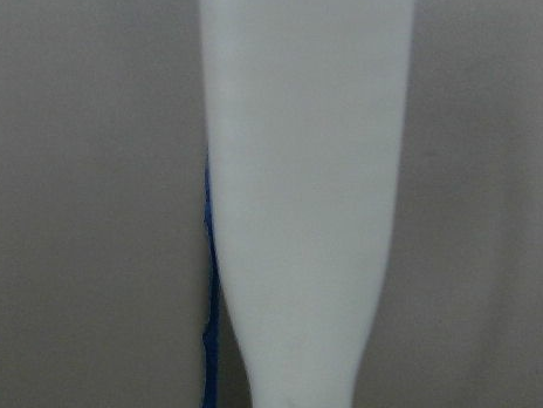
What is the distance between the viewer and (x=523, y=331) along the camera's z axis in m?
0.30

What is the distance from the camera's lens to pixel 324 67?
0.592 feet

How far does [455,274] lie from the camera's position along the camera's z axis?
0.30m

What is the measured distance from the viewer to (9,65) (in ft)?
0.97

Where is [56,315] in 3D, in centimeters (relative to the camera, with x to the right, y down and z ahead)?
(-12.4, 6.4, 31.0)

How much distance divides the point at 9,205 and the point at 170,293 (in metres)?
0.10

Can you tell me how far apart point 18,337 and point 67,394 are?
44 millimetres

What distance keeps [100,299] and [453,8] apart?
250 millimetres

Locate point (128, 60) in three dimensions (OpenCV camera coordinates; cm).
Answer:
(-8.0, -8.0, 29.4)

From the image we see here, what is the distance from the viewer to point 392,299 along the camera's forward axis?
0.986 feet

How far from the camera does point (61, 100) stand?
297 mm

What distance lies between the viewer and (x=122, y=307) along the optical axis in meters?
0.31

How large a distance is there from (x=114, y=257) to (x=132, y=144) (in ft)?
0.21

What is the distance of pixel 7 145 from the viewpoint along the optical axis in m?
0.30

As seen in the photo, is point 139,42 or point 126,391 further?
point 126,391

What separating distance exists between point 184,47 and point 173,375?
184mm

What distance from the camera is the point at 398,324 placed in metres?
0.30

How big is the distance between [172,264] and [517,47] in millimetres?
218

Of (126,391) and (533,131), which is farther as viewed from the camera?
(126,391)

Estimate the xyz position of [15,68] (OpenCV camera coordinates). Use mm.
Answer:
(-145, -76, 296)

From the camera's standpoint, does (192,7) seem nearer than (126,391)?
Yes
